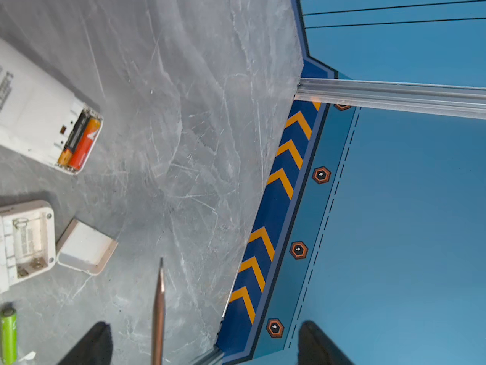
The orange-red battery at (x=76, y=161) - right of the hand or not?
no

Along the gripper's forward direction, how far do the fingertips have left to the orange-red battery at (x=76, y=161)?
~13.7 centimetres

